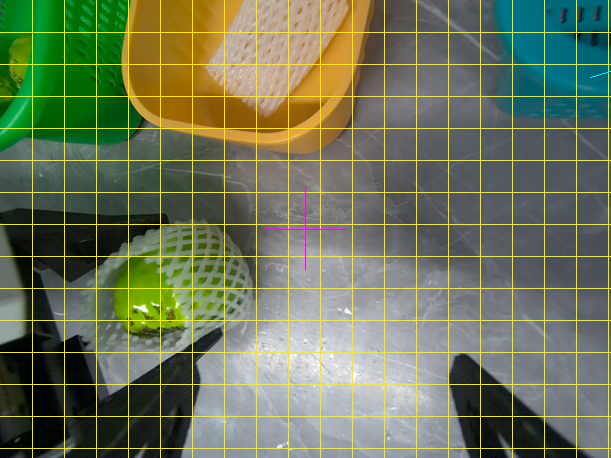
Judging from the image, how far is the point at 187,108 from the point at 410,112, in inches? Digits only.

6.9

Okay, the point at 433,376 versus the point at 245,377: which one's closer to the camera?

point at 433,376

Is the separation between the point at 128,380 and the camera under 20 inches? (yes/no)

yes

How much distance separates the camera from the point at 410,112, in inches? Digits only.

7.3

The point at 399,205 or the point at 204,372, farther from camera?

point at 204,372

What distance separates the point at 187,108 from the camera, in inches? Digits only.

8.3

